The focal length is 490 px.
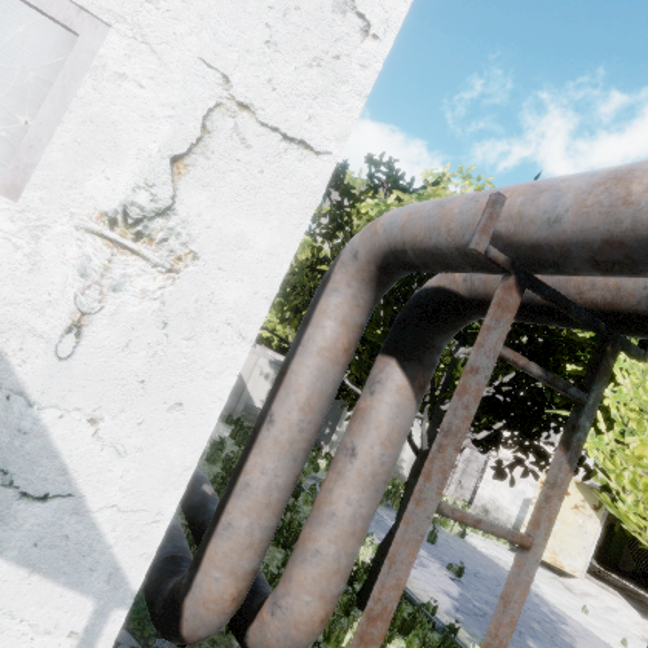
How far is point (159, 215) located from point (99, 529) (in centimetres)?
223

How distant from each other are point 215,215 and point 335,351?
5.66ft

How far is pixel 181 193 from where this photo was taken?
3.36 metres

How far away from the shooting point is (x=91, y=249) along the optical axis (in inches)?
124

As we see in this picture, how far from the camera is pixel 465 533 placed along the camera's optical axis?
854 inches

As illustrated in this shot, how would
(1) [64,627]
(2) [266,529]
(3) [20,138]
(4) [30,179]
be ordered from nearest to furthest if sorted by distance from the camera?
(4) [30,179] → (1) [64,627] → (2) [266,529] → (3) [20,138]

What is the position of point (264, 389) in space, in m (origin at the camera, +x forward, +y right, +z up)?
(23.46, -2.91, -3.06)

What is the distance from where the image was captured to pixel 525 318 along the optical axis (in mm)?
4215

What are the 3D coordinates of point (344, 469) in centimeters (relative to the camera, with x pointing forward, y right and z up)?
(494, 18, -140)

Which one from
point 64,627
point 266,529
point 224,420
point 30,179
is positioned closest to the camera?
point 30,179

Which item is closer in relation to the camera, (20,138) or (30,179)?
(30,179)

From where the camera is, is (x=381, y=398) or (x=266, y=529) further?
(x=381, y=398)

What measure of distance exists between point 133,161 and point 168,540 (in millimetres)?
4354

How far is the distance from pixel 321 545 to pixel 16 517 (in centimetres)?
273

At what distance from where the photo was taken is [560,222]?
273 centimetres

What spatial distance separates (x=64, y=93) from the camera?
2.98 meters

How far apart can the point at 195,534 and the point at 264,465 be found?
3.39m

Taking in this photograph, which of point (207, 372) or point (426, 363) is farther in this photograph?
point (426, 363)

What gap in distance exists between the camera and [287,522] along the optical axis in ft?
39.9

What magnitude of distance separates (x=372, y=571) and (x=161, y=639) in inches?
195

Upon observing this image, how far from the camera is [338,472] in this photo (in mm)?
4967

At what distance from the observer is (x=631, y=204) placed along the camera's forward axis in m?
2.41

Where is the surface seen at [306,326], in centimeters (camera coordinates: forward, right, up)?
(464, -18, -1)
